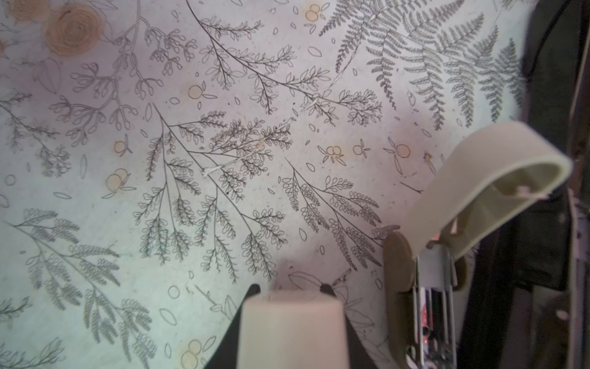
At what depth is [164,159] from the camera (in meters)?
0.124

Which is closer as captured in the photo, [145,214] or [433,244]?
[433,244]

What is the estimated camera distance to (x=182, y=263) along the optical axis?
114 millimetres

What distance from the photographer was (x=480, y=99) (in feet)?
0.438

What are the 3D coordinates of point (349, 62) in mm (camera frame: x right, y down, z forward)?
(38, -73, 137)

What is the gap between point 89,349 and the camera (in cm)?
10.6

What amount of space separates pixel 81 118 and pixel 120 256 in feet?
0.279

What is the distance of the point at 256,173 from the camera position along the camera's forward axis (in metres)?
0.123

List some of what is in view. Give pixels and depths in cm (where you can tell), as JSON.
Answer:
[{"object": "cream block", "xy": [292, 329]}, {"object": "curved cream cover", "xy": [498, 166], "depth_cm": 5.5}]

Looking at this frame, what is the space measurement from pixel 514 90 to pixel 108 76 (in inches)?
10.44

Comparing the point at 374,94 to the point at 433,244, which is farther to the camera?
the point at 374,94

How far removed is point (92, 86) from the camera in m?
0.133

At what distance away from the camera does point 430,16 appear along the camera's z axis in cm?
14.5

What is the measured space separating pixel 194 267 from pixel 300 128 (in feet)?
0.318

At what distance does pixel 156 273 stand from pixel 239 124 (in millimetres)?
92

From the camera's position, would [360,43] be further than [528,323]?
Yes

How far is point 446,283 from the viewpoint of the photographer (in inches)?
3.67

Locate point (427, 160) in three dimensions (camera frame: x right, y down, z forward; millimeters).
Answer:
(82, -11, 125)
